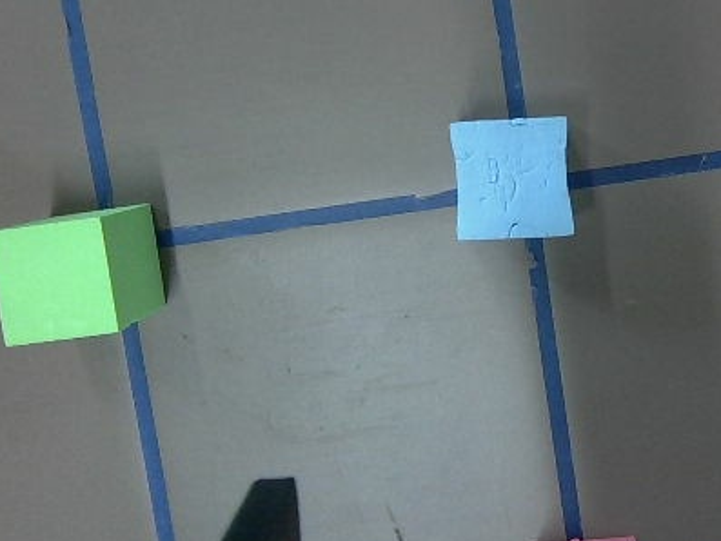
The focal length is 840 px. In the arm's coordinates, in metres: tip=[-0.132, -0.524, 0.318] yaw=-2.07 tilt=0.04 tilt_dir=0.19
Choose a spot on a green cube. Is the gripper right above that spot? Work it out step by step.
Green cube: pixel (77, 275)
Where the gripper would land: (522, 249)
Gap right in the picture ~ -0.233 m
Gap up in the picture ~ -0.005 m
Picture right, in the arm's axes = (cos(yaw), sin(yaw)) = (cos(-2.07), sin(-2.07)) = (-0.479, -0.878)
Picture up, in the arm's axes = (-sin(yaw), cos(yaw)) = (0.878, -0.479)
Move = gap right * picture right + gap up * picture up = -0.233 * (-0.479, -0.878) + (-0.005) * (0.878, -0.479) = (0.107, 0.207) m
Goal = tip + move = (-0.132, -0.524) + (0.107, 0.207) = (-0.025, -0.317) m
Length of the move = sqrt(0.107**2 + 0.207**2) = 0.233 m
Lined up (within 0.02 m)? 0.233 >= 0.02, so no
